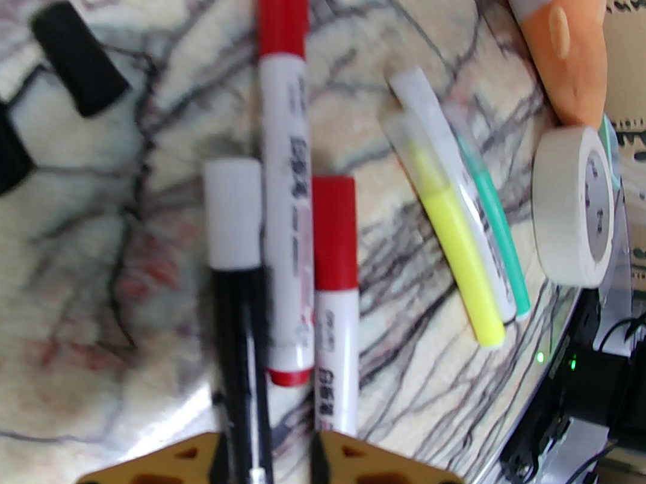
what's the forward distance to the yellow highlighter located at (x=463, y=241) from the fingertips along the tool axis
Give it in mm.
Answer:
81 mm
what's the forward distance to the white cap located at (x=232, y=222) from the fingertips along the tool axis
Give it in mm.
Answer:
44 mm
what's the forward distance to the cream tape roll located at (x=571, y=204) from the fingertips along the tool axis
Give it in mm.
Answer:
113 mm
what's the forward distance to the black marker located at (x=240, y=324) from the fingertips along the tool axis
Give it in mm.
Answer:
32 mm
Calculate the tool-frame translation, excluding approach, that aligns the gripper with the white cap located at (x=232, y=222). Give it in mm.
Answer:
Left 4 mm / up 37 mm
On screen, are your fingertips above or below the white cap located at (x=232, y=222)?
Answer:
Below
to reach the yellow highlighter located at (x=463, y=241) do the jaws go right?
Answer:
Yep
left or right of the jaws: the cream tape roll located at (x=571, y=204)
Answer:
Right
